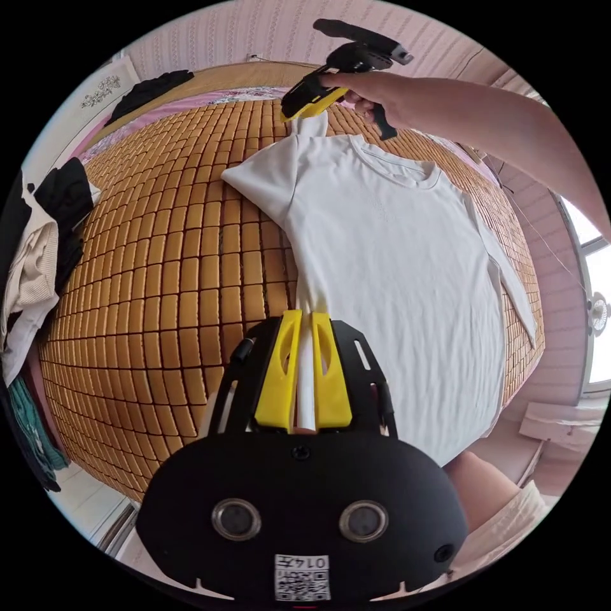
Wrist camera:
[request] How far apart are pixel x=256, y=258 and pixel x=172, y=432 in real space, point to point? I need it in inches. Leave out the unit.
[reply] 9.2
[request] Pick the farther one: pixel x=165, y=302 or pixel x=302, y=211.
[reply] pixel x=302, y=211
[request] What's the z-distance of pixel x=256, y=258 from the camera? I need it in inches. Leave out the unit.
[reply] 7.8
